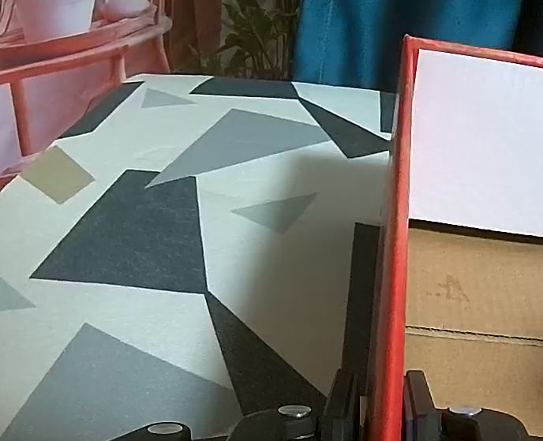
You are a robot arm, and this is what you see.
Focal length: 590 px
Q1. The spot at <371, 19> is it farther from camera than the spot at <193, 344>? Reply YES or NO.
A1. YES

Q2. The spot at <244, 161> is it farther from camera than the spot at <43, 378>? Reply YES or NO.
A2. YES

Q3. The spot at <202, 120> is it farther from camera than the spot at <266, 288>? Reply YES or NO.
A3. YES

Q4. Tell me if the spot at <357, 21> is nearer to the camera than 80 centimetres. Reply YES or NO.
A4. YES

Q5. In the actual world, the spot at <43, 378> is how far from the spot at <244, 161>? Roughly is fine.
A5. 25 centimetres

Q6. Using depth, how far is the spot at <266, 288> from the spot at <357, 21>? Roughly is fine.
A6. 38 centimetres

